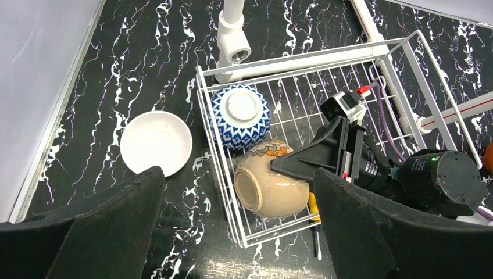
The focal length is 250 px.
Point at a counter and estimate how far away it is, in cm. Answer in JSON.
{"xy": [145, 58], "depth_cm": 48.7}
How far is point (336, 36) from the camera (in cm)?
57.6
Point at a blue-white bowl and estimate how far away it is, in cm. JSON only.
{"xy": [239, 116], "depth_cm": 38.0}
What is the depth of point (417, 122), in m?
0.501
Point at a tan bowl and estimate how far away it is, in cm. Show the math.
Pixel: (270, 187)
Opposite edges: (252, 148), (285, 217)
Size in the image = √((285 − 252)² + (217 − 148)²) = 76 px
Actual size ≈ 10.2 cm
Depth = focal length × actual size ÷ size in the image = 250 × 10.2 ÷ 76 = 33.6 cm
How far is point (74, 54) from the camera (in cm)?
46.4
